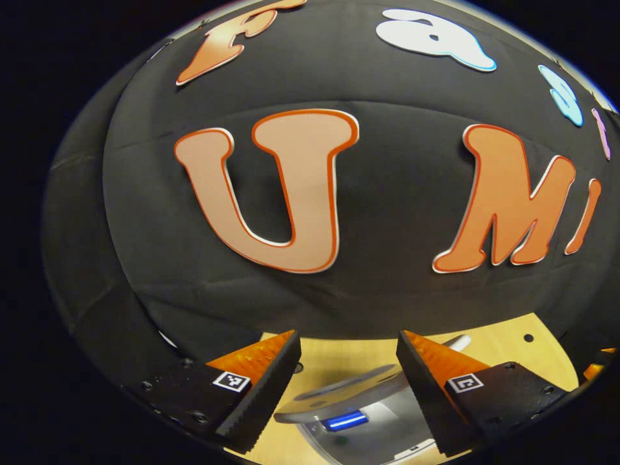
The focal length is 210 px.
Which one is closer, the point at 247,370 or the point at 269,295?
the point at 247,370

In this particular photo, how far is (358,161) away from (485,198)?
9.12 inches

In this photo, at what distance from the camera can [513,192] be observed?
0.750 ft

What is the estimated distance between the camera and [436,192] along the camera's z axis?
0.897 ft

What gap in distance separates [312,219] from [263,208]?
0.094 m

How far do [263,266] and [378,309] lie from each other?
30.0 cm

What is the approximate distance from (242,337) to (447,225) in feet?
2.563

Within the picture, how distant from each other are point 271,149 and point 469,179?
12.08 inches

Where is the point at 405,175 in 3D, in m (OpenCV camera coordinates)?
(0.138, -0.098, 0.273)

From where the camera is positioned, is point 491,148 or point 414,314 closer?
point 491,148

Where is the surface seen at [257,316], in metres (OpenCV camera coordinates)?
(-0.168, 0.280, 0.566)

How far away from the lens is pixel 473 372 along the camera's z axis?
0.053m

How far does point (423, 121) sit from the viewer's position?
22.9 cm

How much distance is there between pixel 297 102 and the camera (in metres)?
0.259

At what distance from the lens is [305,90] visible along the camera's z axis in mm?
250

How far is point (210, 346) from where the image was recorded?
636 mm

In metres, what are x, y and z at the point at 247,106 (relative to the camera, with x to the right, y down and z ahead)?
(-0.116, -0.236, 0.276)

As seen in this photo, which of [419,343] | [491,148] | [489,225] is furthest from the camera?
[489,225]

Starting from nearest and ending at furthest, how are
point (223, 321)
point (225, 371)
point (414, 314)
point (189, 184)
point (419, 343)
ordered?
point (225, 371) < point (419, 343) < point (189, 184) < point (414, 314) < point (223, 321)

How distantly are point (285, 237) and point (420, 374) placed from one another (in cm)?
32.1

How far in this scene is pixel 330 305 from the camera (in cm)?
47.9

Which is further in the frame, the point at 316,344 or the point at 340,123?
the point at 316,344

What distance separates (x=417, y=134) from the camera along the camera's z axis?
240mm
